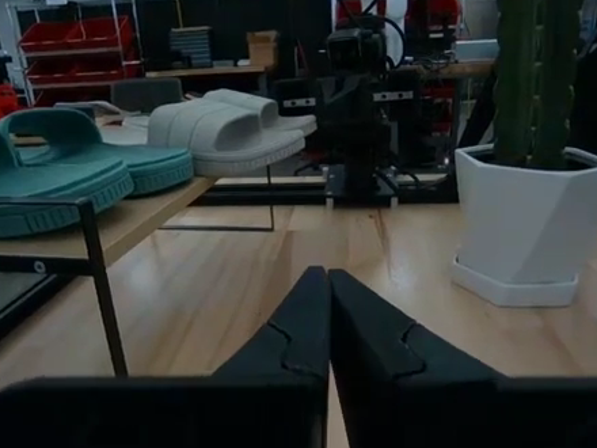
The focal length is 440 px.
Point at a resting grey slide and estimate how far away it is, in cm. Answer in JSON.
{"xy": [212, 126], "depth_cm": 44.1}
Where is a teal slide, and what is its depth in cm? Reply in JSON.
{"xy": [158, 166], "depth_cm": 35.5}
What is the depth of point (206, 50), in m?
4.97
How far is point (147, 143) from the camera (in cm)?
47.2
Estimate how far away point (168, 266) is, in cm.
56.9
